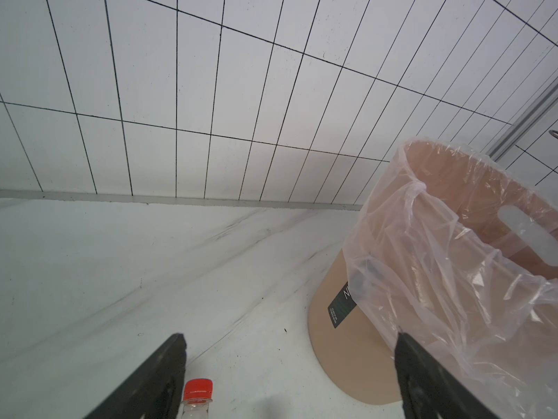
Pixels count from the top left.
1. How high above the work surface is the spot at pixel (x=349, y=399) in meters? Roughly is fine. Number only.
0.00
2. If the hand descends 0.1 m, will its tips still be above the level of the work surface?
yes
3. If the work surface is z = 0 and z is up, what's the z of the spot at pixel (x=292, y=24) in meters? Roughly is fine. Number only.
0.31
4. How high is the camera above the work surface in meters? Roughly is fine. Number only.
0.36
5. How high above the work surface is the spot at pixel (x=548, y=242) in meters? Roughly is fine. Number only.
0.25
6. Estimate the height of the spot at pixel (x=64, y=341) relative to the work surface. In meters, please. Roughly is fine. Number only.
0.00
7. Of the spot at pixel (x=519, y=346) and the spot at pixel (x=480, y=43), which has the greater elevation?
spot at pixel (x=480, y=43)
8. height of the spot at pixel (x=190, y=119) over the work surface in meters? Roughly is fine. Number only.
0.15
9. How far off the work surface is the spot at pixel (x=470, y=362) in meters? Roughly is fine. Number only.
0.22
